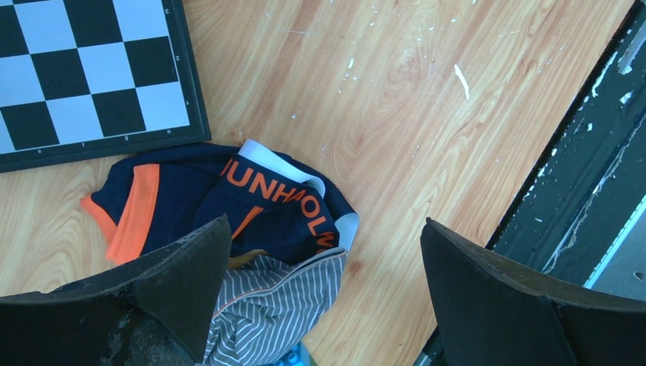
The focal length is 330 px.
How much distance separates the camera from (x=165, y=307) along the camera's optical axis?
3.45 inches

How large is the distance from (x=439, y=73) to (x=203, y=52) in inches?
8.41

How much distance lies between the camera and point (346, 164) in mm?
316

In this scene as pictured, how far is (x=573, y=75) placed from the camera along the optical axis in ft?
1.036

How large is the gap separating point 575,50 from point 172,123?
377mm

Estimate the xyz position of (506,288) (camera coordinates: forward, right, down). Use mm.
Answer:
(79, 43, 25)

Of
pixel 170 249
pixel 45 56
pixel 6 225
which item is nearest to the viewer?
pixel 170 249

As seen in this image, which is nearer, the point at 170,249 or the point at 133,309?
the point at 133,309

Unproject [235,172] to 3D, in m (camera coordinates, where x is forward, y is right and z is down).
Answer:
(0.249, -0.071, -0.010)

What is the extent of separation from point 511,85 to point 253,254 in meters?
0.298

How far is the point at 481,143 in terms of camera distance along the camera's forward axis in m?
0.323

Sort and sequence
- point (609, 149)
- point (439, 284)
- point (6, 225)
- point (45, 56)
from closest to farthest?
1. point (439, 284)
2. point (45, 56)
3. point (6, 225)
4. point (609, 149)

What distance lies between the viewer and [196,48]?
0.931 feet

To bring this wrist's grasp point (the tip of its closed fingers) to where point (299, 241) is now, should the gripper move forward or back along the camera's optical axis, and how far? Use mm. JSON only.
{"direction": "forward", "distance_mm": 144}

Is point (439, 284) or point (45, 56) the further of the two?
point (45, 56)

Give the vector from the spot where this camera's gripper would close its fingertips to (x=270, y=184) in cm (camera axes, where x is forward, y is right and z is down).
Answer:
(10.5, -4.3, -1.9)

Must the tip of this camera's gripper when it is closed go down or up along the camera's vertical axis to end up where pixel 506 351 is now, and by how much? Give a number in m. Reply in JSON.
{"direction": "down", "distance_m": 0.022}

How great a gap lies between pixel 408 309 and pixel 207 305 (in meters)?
0.282

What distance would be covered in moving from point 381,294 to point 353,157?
0.489 ft

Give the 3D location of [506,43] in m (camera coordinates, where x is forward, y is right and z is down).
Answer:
(0.305, 0.167, -0.133)

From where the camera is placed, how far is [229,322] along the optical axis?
0.293 m

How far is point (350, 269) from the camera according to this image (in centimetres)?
33.8

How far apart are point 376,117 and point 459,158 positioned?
9.4 centimetres

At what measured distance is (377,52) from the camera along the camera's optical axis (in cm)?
29.7

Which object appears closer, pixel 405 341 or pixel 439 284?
pixel 439 284

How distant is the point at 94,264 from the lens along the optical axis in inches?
12.38

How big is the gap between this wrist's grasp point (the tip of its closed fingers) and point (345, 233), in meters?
0.159
